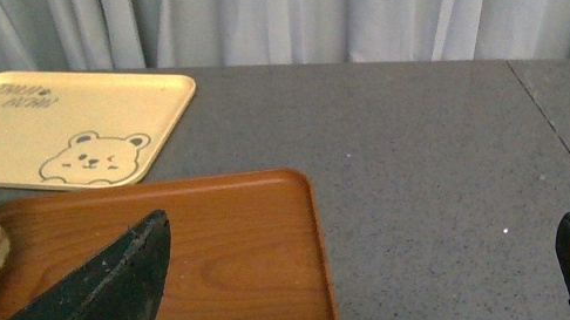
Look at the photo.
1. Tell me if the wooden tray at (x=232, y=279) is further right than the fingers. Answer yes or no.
no
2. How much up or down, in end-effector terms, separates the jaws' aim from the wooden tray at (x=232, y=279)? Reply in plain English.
The wooden tray at (x=232, y=279) is 22.6 cm down.
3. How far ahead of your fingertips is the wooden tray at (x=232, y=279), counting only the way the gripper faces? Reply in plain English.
It's 18.1 cm.
